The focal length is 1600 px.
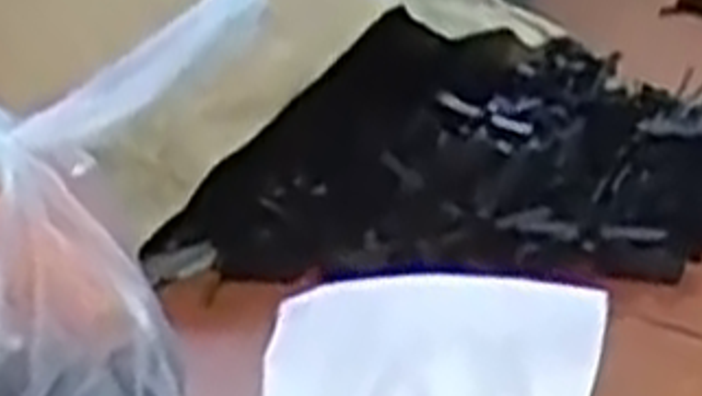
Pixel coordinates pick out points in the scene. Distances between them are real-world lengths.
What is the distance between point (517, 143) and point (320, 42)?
0.472 ft

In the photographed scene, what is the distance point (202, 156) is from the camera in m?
0.908

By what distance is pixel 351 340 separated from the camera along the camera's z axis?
0.580 metres

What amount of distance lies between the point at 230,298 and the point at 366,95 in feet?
0.538

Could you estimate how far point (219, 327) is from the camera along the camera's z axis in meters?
0.873

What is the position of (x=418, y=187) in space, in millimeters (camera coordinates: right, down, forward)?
(41, -6, 971)

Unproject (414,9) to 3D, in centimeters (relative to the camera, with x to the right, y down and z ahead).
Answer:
(4.0, -12.0, 103.1)

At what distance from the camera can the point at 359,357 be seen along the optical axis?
579mm

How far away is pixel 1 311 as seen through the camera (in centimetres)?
72.1

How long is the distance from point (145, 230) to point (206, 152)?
6.4cm

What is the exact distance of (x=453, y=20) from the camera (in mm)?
1075

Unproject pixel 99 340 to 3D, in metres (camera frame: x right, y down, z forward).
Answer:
(-0.110, 0.062, 0.695)

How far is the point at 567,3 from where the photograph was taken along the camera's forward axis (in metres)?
1.594

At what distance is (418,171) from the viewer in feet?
3.198

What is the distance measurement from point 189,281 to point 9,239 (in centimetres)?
21.9

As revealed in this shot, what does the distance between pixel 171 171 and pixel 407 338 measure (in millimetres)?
355

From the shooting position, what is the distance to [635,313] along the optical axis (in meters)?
0.842

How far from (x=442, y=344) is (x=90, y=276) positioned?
20.3 cm
